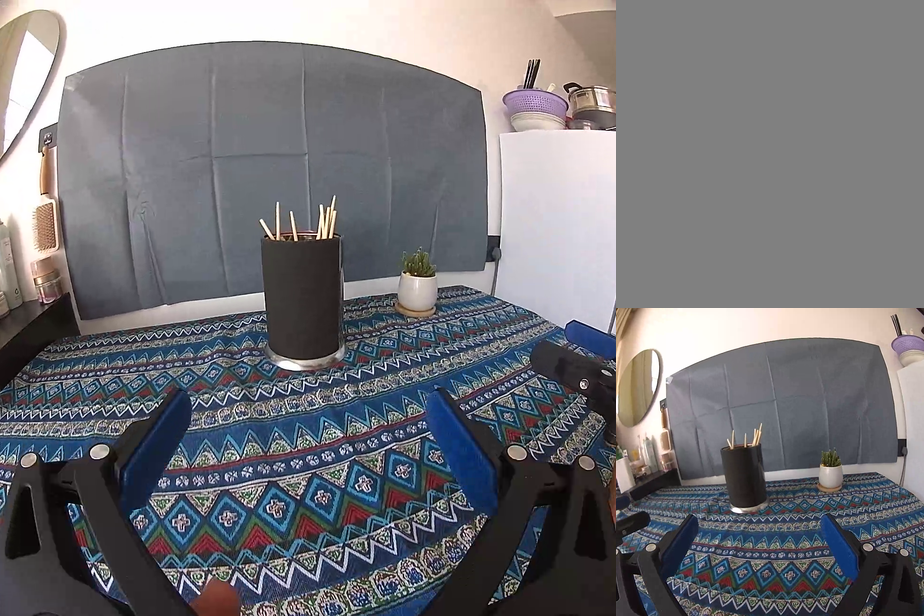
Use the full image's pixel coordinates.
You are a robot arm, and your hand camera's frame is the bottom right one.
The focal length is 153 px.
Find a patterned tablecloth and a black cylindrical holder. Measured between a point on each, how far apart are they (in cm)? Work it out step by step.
Patterned tablecloth: at (782, 543), depth: about 25.0 cm
Black cylindrical holder: at (745, 476), depth: about 35.9 cm
Difference in the image plane: about 13.9 cm
Depth difference = 35.9 - 25.0 = 10.9 cm
Distance = sqrt(difference in the image plane^2 + depth difference^2) = sqrt(13.9^2 + 10.9^2) = 17.7 cm
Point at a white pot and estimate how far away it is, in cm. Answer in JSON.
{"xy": [830, 472], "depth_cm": 40.1}
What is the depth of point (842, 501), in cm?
34.8
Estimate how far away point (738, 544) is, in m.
0.262
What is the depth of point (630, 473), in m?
0.547
